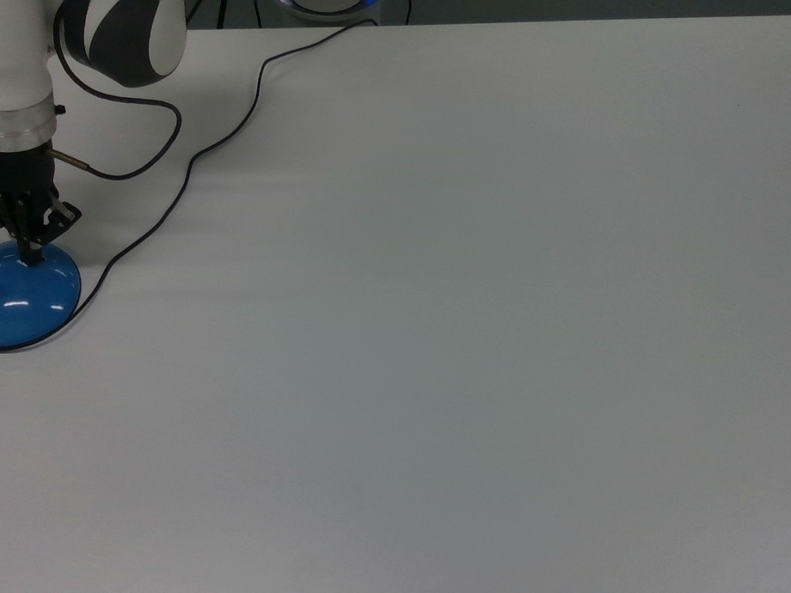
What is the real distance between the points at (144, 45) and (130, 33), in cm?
1.6
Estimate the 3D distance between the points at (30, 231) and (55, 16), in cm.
24.2
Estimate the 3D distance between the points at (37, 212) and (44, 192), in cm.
3.2
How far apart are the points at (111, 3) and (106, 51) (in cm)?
4.2
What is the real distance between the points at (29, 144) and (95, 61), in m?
0.102
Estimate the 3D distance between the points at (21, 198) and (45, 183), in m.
0.037
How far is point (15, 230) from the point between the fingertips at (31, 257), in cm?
5.1
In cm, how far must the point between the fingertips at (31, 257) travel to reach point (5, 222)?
5.5
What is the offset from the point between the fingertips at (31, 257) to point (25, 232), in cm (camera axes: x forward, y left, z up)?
-4.8, -1.6, 2.4
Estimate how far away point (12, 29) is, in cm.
64.2
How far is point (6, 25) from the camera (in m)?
0.636
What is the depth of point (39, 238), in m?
0.835
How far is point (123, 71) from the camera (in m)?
0.707
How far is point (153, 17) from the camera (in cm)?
69.0
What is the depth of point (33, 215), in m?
0.813
